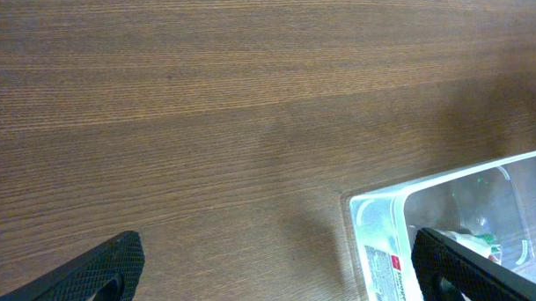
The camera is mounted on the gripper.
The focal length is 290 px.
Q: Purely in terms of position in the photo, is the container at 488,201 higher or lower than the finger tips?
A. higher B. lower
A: A.
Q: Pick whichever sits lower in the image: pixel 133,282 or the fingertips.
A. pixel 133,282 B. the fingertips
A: A.
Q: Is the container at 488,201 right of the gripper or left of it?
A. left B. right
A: B.
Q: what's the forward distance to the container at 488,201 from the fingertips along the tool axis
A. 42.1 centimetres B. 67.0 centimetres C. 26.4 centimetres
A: C.
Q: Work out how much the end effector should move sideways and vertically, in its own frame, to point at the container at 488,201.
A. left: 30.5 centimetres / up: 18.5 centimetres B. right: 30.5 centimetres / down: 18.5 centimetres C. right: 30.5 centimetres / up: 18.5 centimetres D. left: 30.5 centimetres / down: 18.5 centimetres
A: B.
